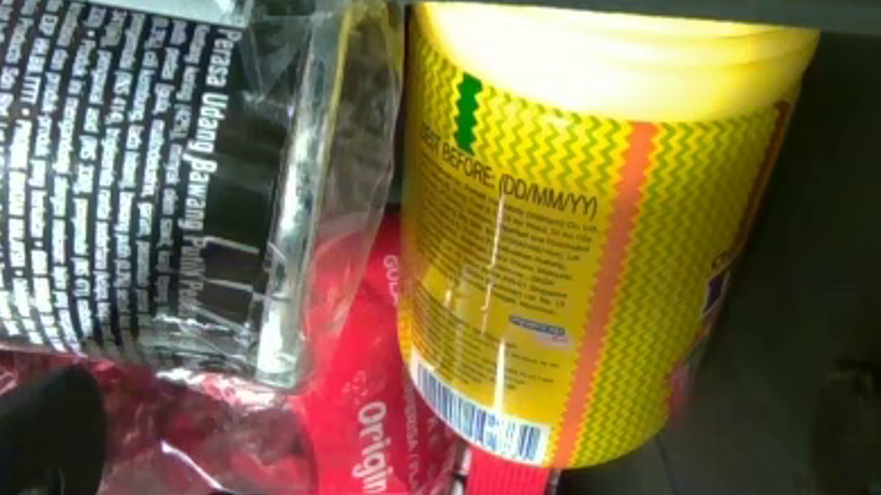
Question: How far does the hand have to reach forward to get level with the can at [602, 118]?
Answer: around 1.1 cm

Question: Please say if the can at [602, 118] is on the left or right of the tool.
Answer: right

